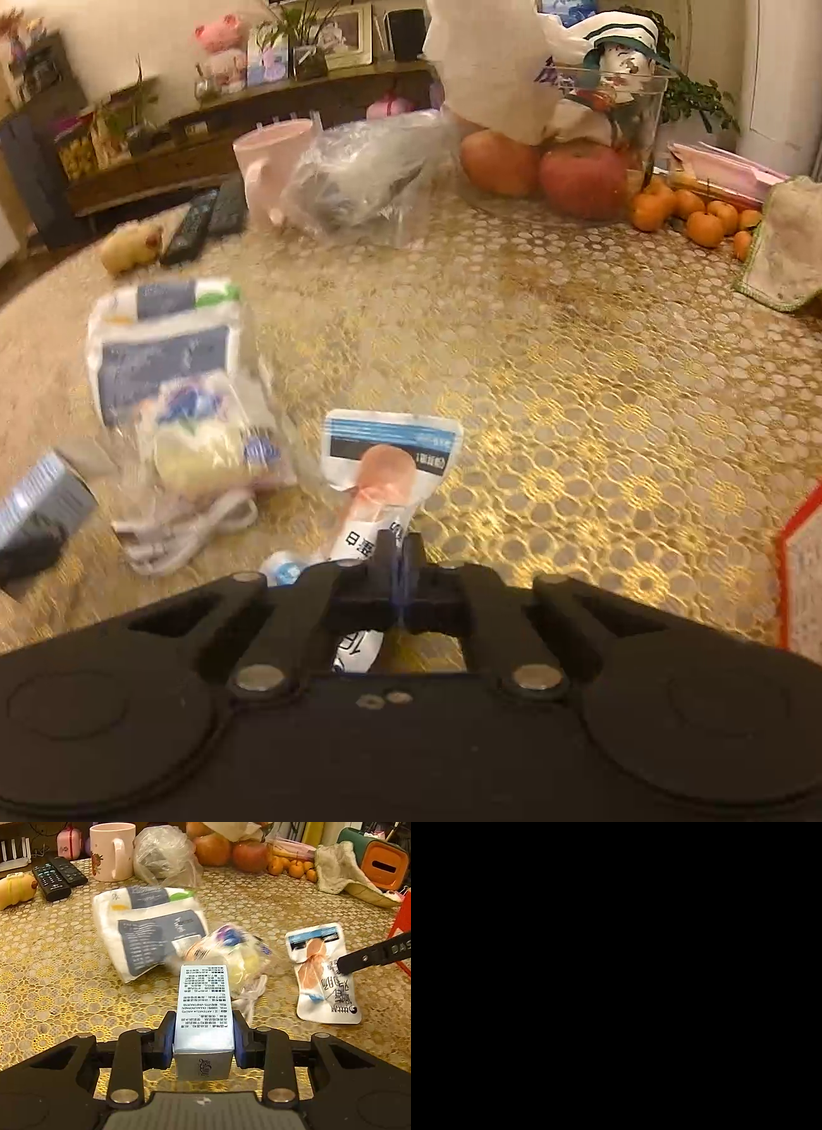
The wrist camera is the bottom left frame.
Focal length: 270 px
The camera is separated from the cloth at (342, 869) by 59.0 centimeters.
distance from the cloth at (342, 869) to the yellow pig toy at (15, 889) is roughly 70.2 centimeters
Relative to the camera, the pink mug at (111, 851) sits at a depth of 40.2 centimeters.
